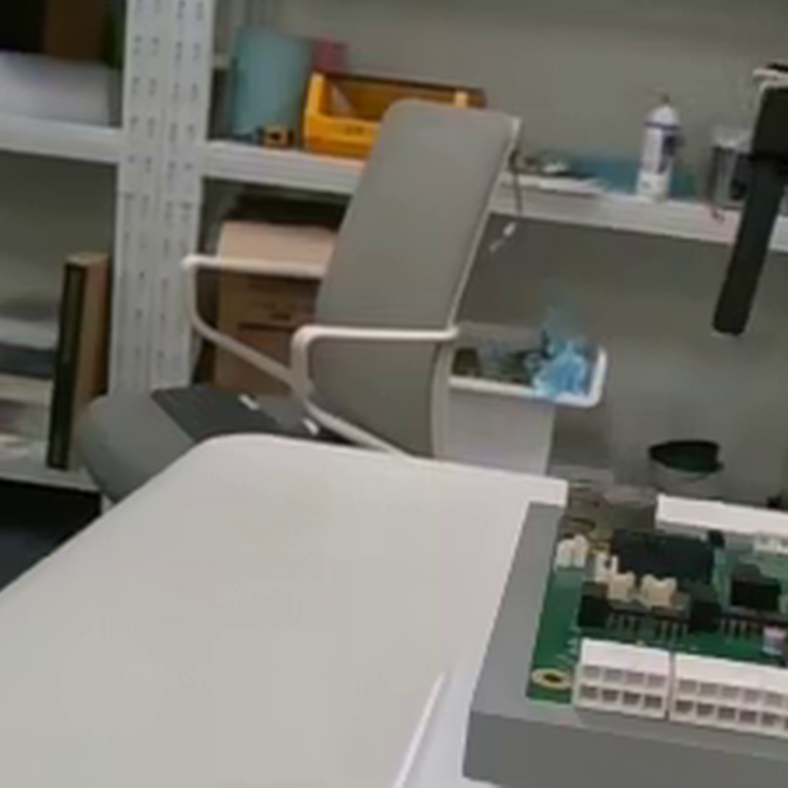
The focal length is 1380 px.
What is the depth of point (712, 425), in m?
2.979
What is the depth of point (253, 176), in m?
2.544
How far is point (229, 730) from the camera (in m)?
0.586
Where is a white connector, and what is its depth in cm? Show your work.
Position in the image: (604, 677)
Edge pixels: (575, 672), (669, 685)
Apparent span = √((669 − 575)² + (685 − 672)²) = 95 px
Physical span ≈ 2.0 cm
Distance from the camera = focal length × physical span / apparent span = 1380 × 2.0 / 95 = 29.1 cm
